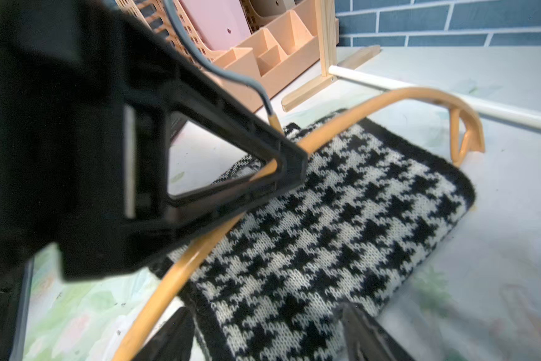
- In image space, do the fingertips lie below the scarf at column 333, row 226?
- yes
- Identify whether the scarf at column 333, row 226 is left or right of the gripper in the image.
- right
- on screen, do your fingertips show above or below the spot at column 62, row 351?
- above
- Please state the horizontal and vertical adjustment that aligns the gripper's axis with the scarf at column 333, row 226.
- right: 6.2 centimeters / down: 2.1 centimeters
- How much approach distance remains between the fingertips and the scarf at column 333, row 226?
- 9.4 centimeters
